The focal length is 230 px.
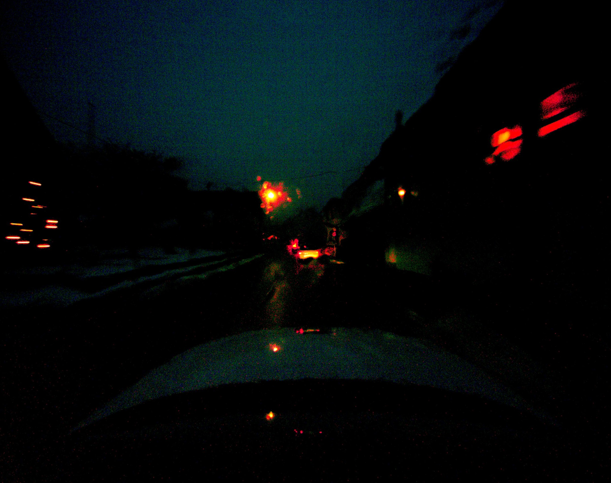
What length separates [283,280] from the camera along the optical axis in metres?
9.02

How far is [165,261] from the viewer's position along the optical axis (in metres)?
12.2

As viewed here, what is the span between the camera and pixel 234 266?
47.5 ft

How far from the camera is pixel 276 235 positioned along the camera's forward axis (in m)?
74.0

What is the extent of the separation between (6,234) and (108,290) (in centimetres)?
977

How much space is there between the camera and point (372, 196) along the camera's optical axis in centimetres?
2091

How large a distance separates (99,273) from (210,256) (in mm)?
8210

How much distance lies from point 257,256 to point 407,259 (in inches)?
589

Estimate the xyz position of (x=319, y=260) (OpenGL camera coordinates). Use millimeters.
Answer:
(739, -1566, -17410)

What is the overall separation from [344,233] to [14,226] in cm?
2157

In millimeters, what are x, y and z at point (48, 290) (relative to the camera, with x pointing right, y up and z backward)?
(-7515, -1418, -6572)

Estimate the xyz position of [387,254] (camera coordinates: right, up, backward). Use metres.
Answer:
(4.81, -0.88, -14.17)

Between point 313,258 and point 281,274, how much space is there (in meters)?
6.69

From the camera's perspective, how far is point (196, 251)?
69.5 feet

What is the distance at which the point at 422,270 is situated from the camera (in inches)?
428

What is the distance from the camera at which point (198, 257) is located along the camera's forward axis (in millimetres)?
14535

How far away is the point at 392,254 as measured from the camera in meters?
13.8
